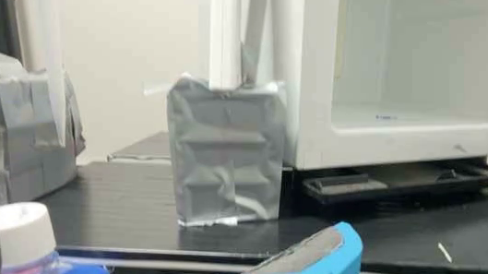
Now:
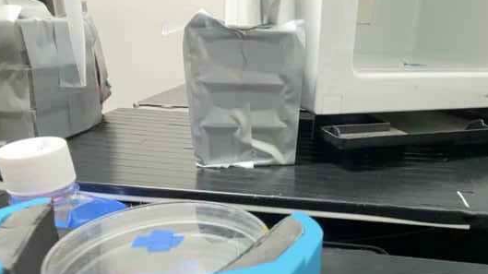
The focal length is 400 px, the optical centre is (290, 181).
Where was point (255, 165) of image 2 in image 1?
[239, 221]
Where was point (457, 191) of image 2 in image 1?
[438, 244]
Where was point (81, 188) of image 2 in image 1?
[60, 254]
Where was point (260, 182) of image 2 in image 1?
[245, 240]
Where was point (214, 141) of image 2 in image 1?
[197, 199]
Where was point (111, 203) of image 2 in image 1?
[91, 269]
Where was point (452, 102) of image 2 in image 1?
[424, 154]
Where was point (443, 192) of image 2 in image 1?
[424, 245]
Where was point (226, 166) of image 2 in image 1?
[210, 224]
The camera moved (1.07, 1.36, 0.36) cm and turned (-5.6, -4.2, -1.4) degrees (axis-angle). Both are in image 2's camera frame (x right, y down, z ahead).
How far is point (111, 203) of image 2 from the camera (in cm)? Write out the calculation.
In image 1: (91, 269)
Lens distortion: small
With the camera's turn undone = (91, 269) rotated by (5.6, 4.2, 1.4) degrees = (128, 222)
Shift in y = 222 - 203 = 19 px
Pixels from centre = 222 - 181 = 41 px
Depth = (focal length · move down - pixels from centre · move ahead) / shift = (400 · 1.36 - 41 · 0.36) / 19 = (544 - 14.76) / 19 = 529.24 / 19 = 27.9 cm
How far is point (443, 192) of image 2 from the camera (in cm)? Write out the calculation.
In image 1: (424, 245)
Lens distortion: small
With the camera's turn undone = (424, 245) rotated by (5.6, 4.2, 1.4) degrees = (455, 210)
Shift in y = 210 - 192 = 18 px
Pixels from centre = 210 - 181 = 29 px
Depth = (focal length · move down - pixels from centre · move ahead) / shift = (400 · 1.36 - 29 · 0.36) / 18 = (544 - 10.44) / 18 = 533.56 / 18 = 29.6 cm
